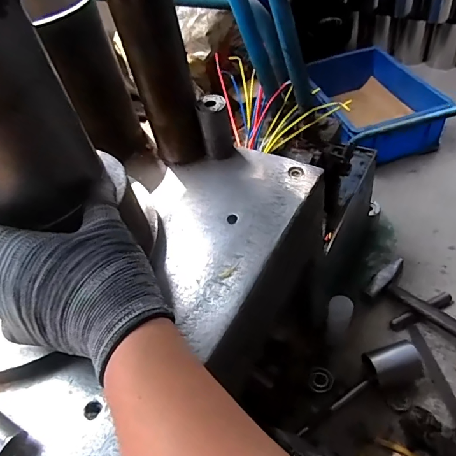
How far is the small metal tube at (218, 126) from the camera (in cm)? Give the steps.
Opposite edges: (208, 94), (223, 159)
True size ≈ 8.3 cm
Size in the image = √((223 − 208)² + (159 − 94)²) = 67 px
Focal length ≈ 410 px
Depth = focal length × true size / size in the image = 410 × 8.3 / 67 = 50.8 cm
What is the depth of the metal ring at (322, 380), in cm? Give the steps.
Opposite edges: (320, 367), (320, 393)
True size ≈ 4.9 cm
Size in the image = 393 − 367 = 26 px
Depth = focal length × true size / size in the image = 410 × 4.9 / 26 = 77.3 cm
